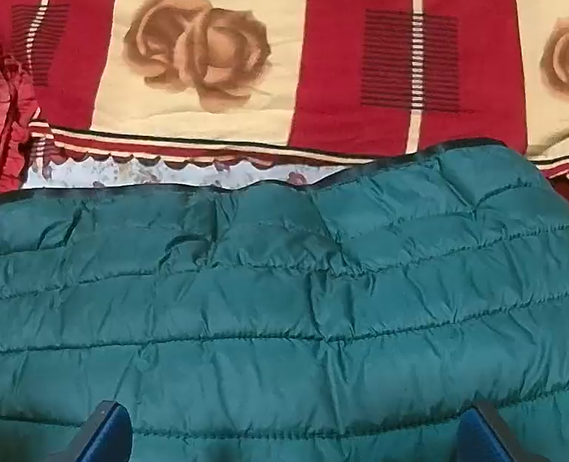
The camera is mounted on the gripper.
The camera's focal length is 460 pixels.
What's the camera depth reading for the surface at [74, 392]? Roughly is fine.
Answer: The depth is 7in.
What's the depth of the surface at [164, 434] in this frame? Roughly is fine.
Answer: Roughly 7in.
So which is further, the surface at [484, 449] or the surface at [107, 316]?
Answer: The surface at [107, 316], I'd say.
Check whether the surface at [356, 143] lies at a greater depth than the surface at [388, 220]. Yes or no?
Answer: Yes.
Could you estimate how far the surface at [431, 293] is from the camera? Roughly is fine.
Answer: I'd estimate 8in.
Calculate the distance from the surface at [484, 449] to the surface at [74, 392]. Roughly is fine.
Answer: It comes to 7in.
